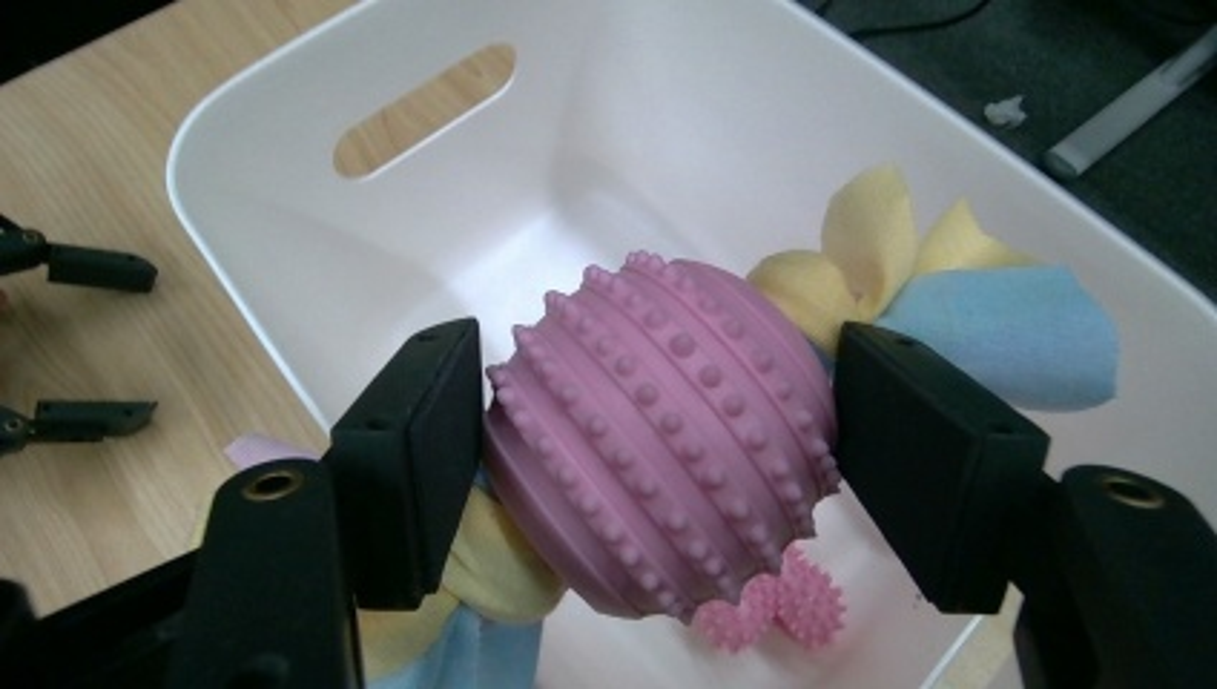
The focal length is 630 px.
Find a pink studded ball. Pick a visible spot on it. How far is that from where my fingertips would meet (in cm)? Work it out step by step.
Where the fingertips would meet: pixel (656, 380), depth ≈ 11.2 cm
Pink studded ball: pixel (661, 420), depth ≈ 8.2 cm
Forward = object depth − fingertip depth = 8.2 − 11.2 = -3.0 cm
Right of the fingertips ≈ -0.2 cm
Down from the fingertips ≈ 0.3 cm
Total distance = √(forward² + right² + down²) = √((-3.0)² + (-0.2)² + 0.3²) = 3.0 cm
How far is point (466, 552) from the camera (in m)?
0.092
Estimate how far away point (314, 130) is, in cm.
20.7
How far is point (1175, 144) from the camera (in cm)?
116.5
